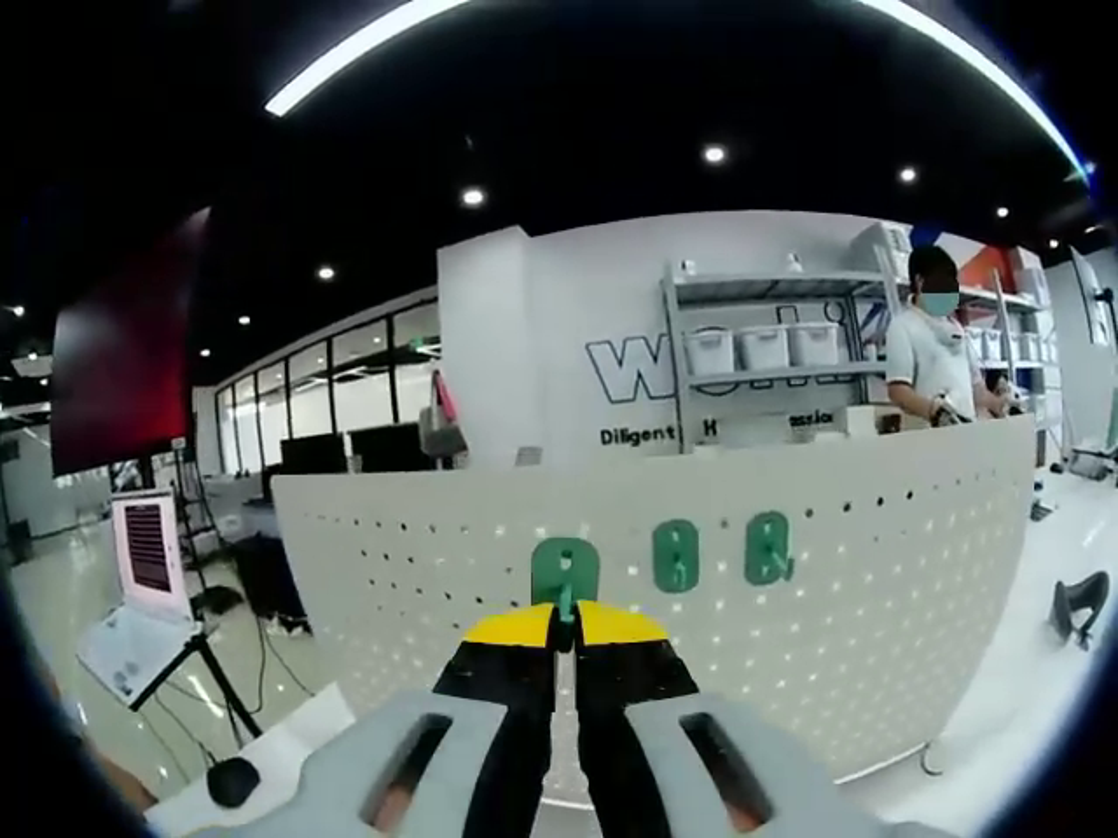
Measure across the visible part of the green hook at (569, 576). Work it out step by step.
Actual size ≈ 2.4 cm
Edges: (531, 576), (598, 576)
Size in pixels = 598 − 531 = 67 px
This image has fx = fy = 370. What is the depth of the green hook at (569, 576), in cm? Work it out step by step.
Distance from the camera = focal length × actual size / size in pixels = 370 × 2.4 / 67 = 13.3 cm
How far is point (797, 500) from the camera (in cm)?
17.0
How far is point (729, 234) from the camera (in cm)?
229.4
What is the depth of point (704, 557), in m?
0.186
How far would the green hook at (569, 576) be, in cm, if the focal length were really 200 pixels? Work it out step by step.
Distance from the camera = focal length × actual size / size in pixels = 200 × 2.4 / 67 = 7.2 cm
